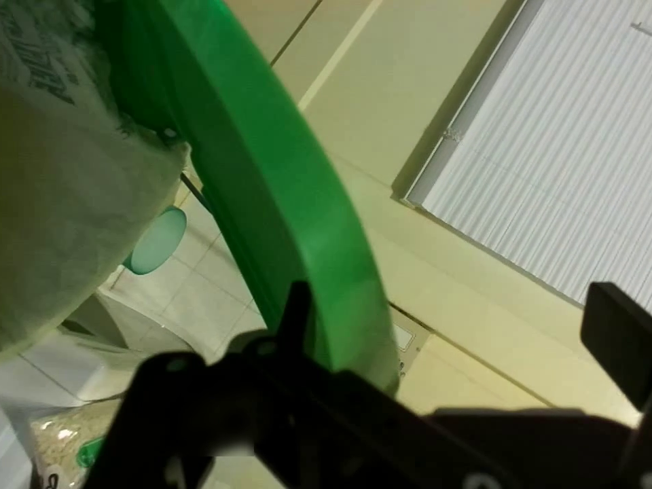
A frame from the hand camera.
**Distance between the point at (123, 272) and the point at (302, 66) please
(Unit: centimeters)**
About 53.1 cm apart.

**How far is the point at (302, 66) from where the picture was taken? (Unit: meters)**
Close to 1.009 m.

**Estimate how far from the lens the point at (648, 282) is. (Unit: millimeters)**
It's 827 mm away.

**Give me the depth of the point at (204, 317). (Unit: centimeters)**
Somewhere near 77.8 cm.

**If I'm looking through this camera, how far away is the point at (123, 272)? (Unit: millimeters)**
That's 789 mm.

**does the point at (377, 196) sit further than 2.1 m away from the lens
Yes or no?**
no

